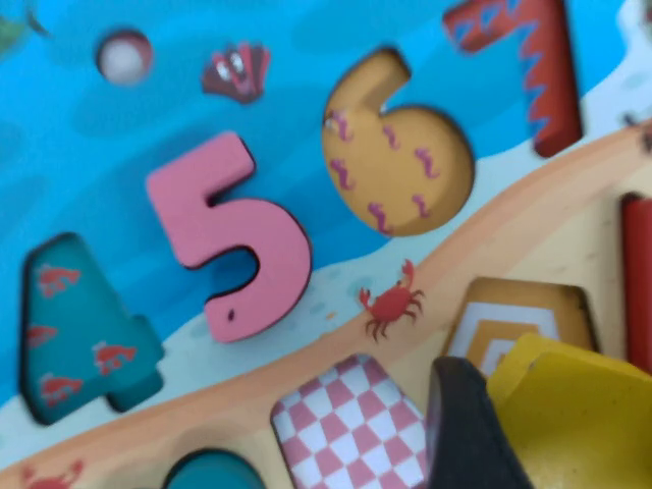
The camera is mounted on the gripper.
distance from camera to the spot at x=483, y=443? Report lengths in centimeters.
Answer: 8.5 centimeters
